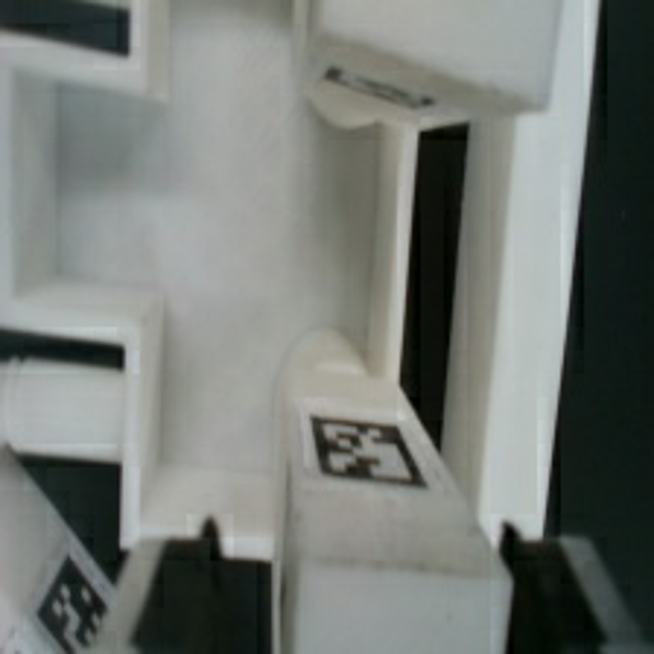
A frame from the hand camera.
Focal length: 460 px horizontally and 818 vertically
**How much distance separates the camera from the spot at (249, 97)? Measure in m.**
0.137 m

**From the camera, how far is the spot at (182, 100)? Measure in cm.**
13.5 cm

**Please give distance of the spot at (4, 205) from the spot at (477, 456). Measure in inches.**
5.0 in

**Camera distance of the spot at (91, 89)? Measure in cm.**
13.2 cm

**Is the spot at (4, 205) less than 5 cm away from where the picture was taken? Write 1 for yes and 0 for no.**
0

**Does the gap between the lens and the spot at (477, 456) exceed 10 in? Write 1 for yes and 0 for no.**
0

